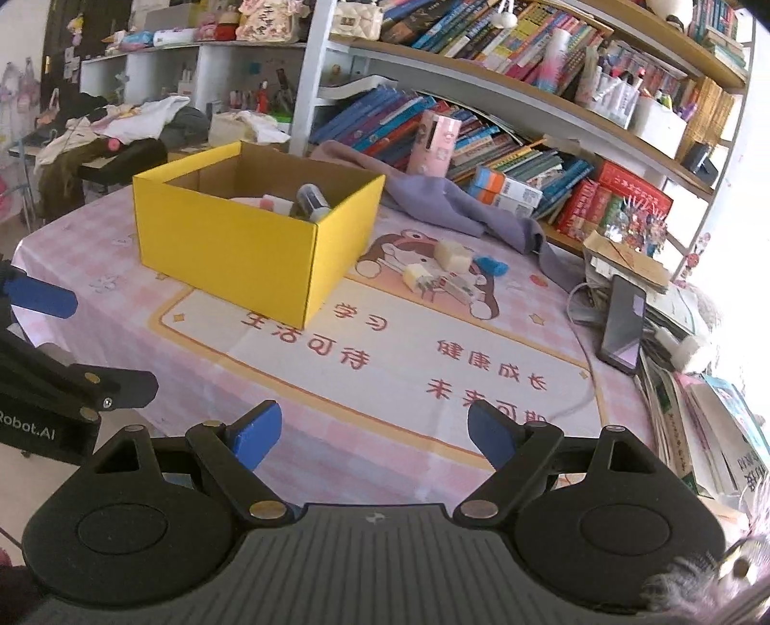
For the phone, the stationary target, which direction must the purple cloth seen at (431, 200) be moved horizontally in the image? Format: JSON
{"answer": "right"}
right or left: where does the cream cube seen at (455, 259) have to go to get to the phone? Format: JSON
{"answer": "right"}
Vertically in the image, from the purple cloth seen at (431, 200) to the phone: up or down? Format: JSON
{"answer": "down"}
